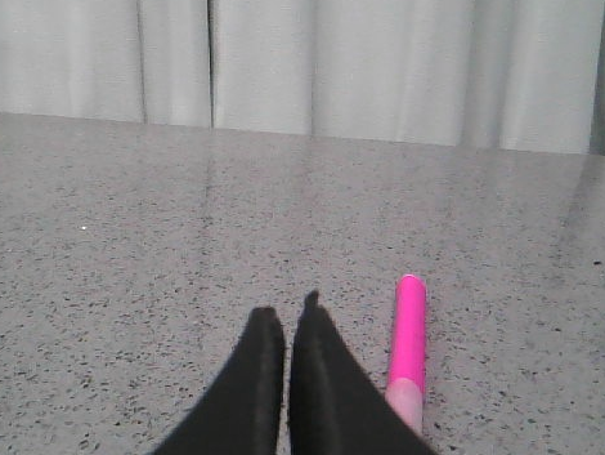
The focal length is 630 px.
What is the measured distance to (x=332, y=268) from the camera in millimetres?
386

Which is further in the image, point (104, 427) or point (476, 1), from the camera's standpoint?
point (476, 1)

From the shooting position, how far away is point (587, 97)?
65.9cm

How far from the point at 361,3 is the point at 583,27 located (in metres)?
0.223

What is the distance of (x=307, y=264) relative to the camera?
1.268ft

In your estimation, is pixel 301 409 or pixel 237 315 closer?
pixel 301 409

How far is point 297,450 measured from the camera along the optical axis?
0.333ft

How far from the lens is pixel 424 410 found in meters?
0.274

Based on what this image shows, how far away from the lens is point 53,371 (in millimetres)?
276

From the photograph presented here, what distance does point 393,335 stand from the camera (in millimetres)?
308

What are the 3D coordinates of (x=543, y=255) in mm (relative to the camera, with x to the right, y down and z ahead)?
(159, 18, 426)

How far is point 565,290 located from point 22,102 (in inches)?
21.83

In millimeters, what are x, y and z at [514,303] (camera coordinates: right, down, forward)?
(118, 42, 364)

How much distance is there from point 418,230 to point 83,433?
0.273 m

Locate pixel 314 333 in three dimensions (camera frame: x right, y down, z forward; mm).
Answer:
(2, 17, 102)

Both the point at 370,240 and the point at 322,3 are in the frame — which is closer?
the point at 370,240

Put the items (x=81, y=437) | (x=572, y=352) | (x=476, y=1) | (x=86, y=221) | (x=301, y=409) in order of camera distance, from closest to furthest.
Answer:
(x=301, y=409) < (x=81, y=437) < (x=572, y=352) < (x=86, y=221) < (x=476, y=1)

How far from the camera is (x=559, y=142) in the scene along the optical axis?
672 millimetres

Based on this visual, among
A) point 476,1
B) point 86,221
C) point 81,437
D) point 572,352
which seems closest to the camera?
point 81,437

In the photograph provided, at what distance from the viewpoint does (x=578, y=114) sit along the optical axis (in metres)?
0.663

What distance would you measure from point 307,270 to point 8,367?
169mm

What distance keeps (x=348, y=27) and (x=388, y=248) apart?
308 mm

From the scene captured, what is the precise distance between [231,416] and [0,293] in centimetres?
29.3
